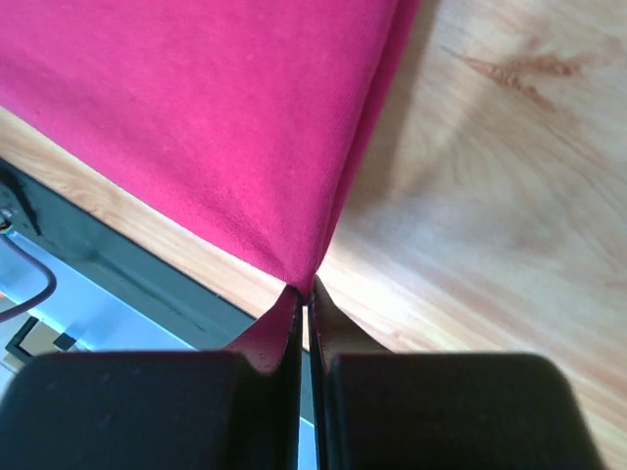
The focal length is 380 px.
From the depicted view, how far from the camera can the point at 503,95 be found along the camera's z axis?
3.55 inches

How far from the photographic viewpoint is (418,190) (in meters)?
0.12

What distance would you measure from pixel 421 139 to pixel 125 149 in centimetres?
11.3

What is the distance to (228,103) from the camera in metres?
0.12

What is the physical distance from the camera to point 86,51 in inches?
5.16

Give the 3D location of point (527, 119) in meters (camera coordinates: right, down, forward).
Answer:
(0.053, -0.028, 0.091)

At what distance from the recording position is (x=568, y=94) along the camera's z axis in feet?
0.28

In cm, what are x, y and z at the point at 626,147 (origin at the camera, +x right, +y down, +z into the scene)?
(7.2, -2.0, 8.5)

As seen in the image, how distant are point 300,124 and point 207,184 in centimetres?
4.8

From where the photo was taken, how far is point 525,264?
0.12 m

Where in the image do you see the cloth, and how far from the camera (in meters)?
(216,117), 0.124 meters

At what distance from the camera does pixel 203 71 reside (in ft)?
0.38

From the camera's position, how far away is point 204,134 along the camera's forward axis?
0.13 m

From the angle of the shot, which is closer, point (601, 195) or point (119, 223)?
point (601, 195)

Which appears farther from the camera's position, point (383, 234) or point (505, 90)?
point (383, 234)

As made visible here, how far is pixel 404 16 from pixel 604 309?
0.351 feet

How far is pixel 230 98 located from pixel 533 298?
0.12 m

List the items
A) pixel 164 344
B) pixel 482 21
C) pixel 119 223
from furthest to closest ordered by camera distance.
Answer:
pixel 164 344, pixel 119 223, pixel 482 21
